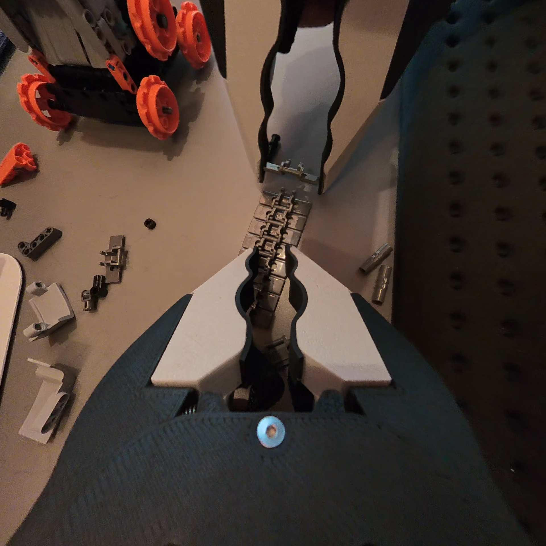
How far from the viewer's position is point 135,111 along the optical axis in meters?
0.181

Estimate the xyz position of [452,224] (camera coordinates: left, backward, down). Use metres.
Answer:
(-0.105, -0.134, -0.028)

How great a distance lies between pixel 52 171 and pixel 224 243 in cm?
18.3

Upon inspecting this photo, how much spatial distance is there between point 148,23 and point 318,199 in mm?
156

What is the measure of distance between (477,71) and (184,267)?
24.3cm

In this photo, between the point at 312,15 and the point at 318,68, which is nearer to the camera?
the point at 312,15

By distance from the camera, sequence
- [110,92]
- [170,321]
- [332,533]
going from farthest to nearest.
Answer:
1. [110,92]
2. [170,321]
3. [332,533]

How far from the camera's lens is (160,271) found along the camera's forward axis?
17.3 centimetres

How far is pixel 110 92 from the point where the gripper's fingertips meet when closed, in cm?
17.0

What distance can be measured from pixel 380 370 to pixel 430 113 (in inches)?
7.01

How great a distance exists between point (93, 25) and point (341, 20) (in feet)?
0.501

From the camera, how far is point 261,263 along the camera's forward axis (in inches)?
6.43

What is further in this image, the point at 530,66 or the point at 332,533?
the point at 530,66

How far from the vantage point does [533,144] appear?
0.453 ft

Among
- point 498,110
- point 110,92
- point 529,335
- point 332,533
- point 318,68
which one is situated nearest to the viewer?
point 332,533

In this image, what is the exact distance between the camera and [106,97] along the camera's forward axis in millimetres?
174

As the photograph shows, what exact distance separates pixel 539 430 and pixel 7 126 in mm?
466

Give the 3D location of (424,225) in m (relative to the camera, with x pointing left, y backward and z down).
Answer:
(-0.092, -0.139, -0.029)

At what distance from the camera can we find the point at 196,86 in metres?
0.211

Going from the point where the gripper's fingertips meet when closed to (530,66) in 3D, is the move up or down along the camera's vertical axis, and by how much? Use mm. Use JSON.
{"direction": "up", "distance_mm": 119}

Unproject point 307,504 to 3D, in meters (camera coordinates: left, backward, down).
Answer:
(-0.006, -0.040, 0.040)

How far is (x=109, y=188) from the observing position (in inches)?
7.76

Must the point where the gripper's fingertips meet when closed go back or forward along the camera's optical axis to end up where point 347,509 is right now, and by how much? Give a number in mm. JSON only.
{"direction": "back", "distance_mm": 112}

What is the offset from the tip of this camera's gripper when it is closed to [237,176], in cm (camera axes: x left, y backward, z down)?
(2.9, -3.2, -6.2)

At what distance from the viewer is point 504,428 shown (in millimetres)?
108

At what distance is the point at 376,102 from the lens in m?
0.112

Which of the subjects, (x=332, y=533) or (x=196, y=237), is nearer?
(x=332, y=533)
